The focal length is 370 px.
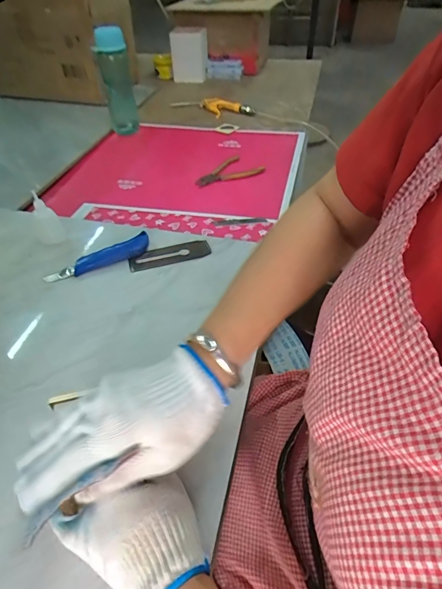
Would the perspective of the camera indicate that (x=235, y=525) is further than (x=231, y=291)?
Yes

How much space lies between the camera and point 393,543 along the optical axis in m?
0.147

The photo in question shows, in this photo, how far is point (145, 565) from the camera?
266 mm

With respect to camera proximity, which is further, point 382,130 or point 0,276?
point 0,276

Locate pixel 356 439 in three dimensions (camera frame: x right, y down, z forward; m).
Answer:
(0.067, 0.072, 0.184)

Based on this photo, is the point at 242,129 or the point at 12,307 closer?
the point at 12,307

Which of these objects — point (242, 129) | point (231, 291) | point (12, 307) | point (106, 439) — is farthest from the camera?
point (242, 129)

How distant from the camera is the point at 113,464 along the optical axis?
0.255 m

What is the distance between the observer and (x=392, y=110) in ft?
0.853

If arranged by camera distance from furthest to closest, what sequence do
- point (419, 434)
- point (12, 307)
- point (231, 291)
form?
point (12, 307), point (231, 291), point (419, 434)

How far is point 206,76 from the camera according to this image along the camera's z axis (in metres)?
1.340

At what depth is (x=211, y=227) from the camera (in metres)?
0.681

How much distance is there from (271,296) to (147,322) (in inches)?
9.56

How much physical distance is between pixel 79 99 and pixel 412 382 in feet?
4.443

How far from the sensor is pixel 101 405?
27.1 cm

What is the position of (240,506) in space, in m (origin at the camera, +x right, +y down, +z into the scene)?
(0.021, 0.230, 0.404)

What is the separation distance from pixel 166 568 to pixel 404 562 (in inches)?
7.32

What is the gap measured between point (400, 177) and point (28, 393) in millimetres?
432

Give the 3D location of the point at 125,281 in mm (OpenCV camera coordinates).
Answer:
(-147, -19, 571)

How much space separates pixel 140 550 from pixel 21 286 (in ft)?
1.431

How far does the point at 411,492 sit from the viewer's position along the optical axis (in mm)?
146

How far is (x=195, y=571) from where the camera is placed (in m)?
0.264

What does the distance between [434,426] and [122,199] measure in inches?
30.73
